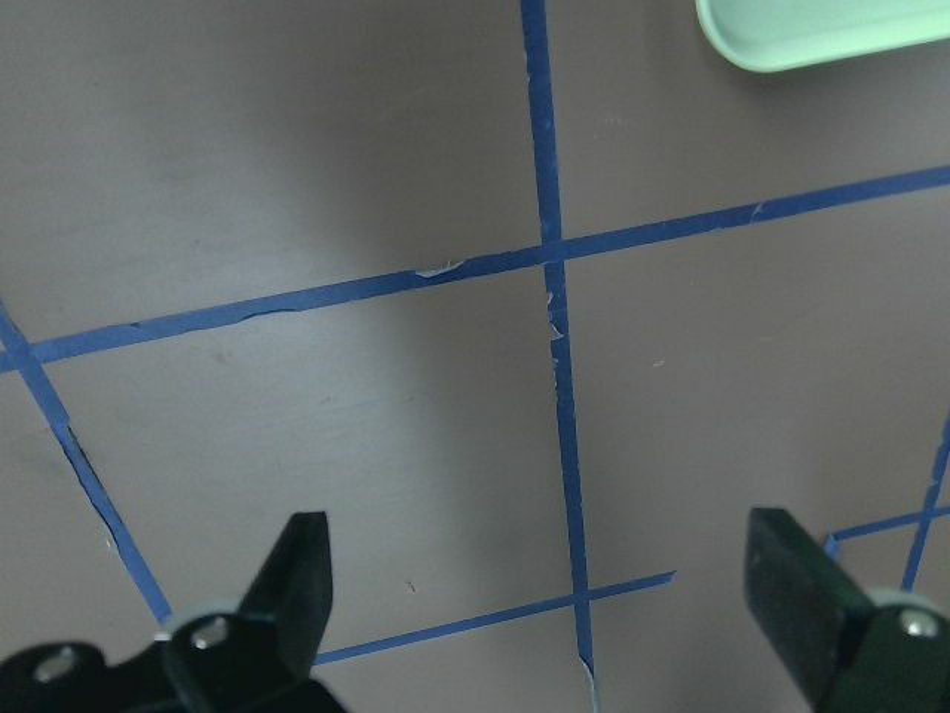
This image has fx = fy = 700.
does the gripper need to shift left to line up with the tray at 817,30 No.
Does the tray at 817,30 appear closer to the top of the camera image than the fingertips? Yes.
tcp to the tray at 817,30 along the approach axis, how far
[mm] Approx. 166 millimeters.
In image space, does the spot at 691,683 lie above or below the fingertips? Below.
